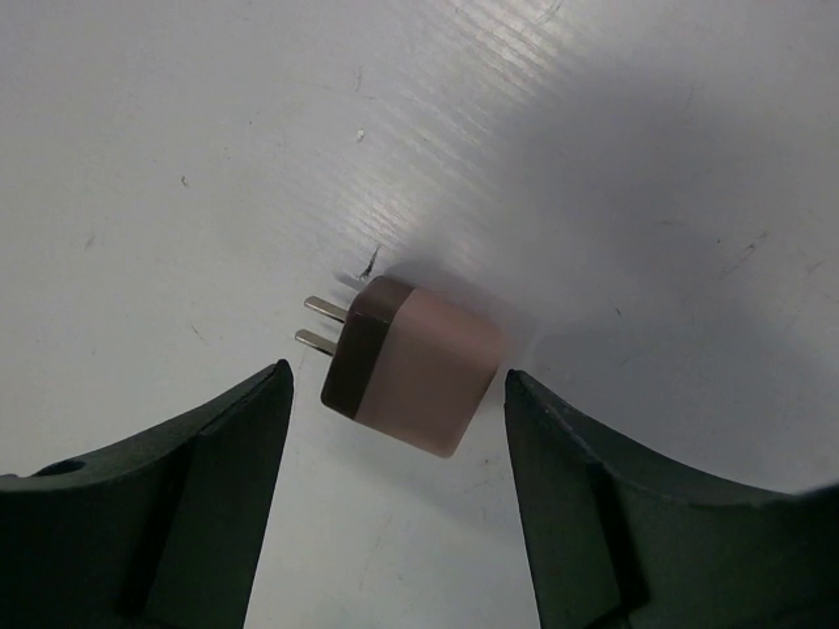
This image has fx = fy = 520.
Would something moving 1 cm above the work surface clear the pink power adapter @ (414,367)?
No.
